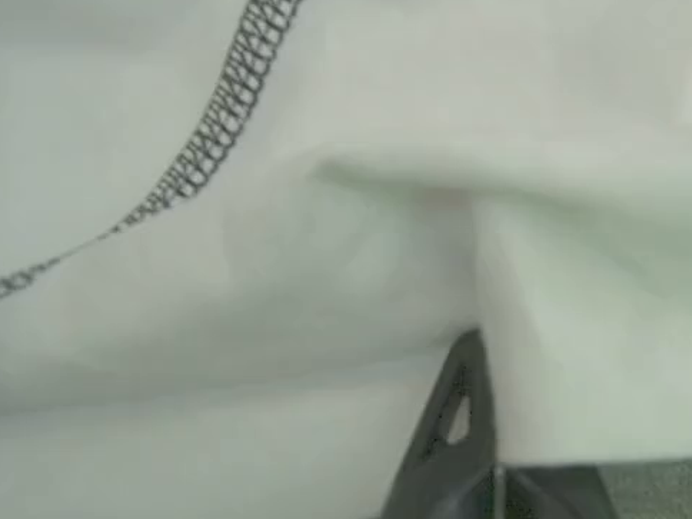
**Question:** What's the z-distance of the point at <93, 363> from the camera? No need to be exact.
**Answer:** Roughly 0.11 m

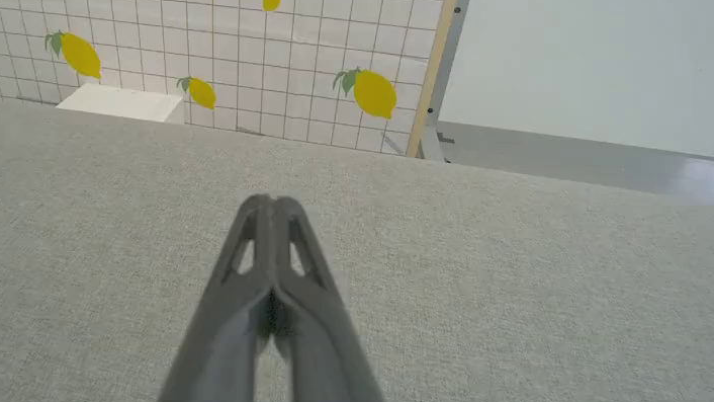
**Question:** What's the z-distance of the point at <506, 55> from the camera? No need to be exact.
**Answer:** Roughly 1.07 m

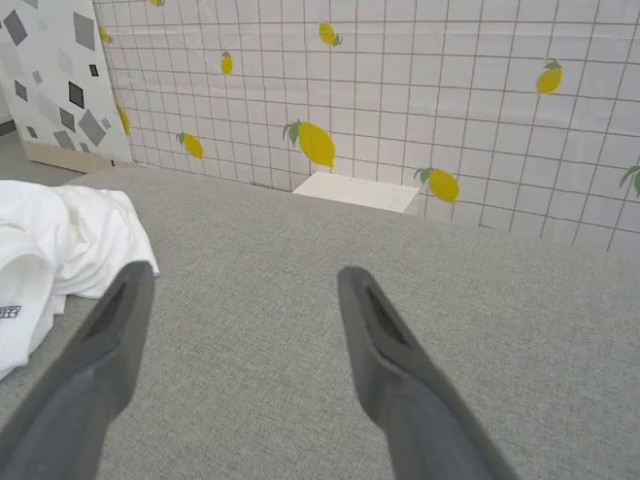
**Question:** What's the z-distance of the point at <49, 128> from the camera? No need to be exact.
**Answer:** Roughly 1.38 m

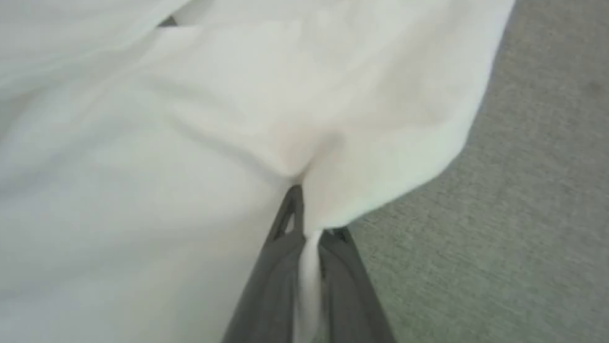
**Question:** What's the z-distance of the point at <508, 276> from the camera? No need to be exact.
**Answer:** Roughly 0.10 m

